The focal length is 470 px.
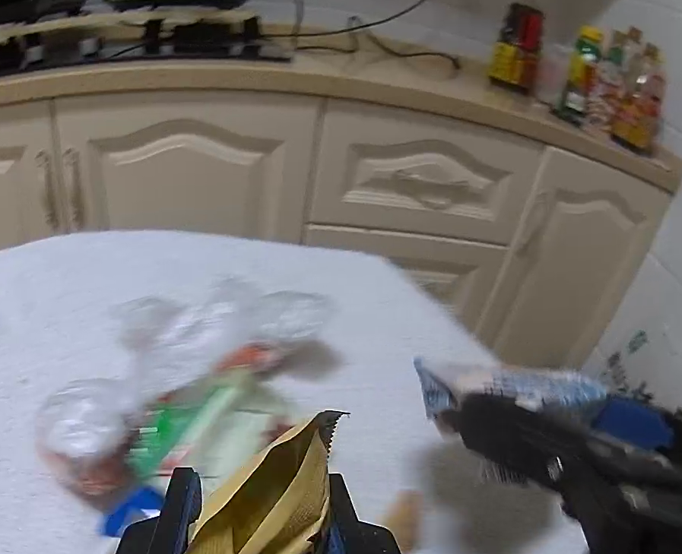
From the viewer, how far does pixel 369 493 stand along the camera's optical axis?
0.252m

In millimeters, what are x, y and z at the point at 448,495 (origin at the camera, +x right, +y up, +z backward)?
(69, -126, -257)

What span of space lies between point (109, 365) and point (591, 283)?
1126mm

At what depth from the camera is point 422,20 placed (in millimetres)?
1234

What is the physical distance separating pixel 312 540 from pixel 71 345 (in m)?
0.290

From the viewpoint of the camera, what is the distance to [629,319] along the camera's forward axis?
39.32 inches

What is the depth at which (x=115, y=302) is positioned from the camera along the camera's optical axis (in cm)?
36.0

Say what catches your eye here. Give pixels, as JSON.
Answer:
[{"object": "gold packet", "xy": [261, 527]}]

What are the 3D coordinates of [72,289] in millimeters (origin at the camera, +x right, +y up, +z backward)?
(-230, -6, -365)

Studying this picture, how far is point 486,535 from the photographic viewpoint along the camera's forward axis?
23.7cm

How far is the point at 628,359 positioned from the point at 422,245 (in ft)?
1.813

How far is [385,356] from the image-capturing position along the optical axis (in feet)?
1.160

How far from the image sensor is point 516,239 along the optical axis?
1014 mm

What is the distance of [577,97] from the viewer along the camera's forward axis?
100.7 cm

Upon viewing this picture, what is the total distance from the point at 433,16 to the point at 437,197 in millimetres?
666

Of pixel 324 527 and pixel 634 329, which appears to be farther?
pixel 634 329

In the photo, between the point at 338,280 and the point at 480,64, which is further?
the point at 480,64

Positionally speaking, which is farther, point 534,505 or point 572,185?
point 572,185
